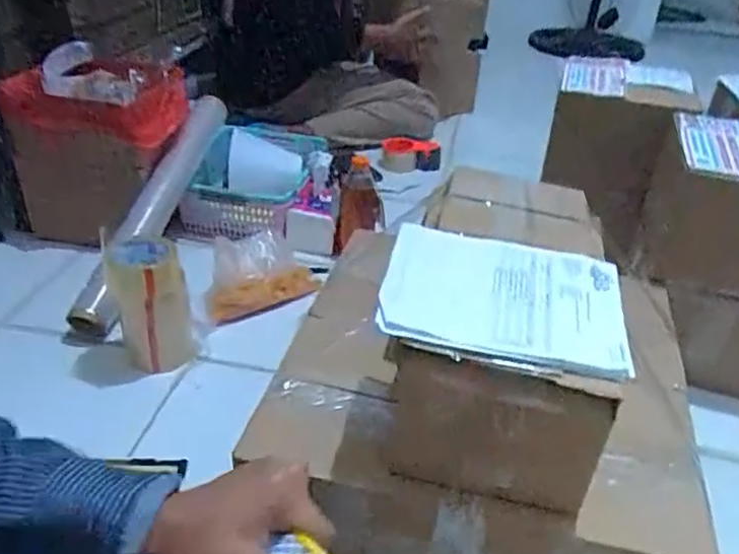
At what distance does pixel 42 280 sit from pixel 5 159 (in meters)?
0.28

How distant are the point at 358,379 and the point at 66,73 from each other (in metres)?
0.95

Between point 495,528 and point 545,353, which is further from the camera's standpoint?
point 495,528

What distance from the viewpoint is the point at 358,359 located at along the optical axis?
28.87 inches

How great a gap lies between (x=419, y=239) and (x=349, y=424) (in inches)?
8.01

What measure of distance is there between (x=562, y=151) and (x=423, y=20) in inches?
25.74

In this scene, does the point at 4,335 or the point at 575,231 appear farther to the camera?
the point at 4,335

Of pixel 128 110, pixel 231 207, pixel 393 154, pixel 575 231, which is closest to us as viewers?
pixel 575 231

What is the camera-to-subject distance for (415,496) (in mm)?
594

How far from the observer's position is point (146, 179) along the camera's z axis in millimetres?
1183

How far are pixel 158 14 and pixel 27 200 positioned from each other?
106.9 cm

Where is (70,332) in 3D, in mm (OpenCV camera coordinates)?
(-474, 88, 1025)

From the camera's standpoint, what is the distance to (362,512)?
0.60 metres

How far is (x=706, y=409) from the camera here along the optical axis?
94.1 cm

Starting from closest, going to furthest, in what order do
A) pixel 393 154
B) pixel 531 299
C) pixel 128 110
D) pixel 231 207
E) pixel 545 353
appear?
1. pixel 545 353
2. pixel 531 299
3. pixel 128 110
4. pixel 231 207
5. pixel 393 154

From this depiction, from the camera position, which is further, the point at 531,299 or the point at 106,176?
the point at 106,176

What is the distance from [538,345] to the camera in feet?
1.71

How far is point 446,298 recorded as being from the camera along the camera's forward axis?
21.64 inches

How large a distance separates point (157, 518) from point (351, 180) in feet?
2.93

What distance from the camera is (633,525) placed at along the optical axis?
0.57 metres

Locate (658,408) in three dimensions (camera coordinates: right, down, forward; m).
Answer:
(0.300, 0.137, 0.662)

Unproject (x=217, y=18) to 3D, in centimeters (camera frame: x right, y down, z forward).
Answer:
(-50.3, -85.7, 216.3)

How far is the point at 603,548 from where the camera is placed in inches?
22.21
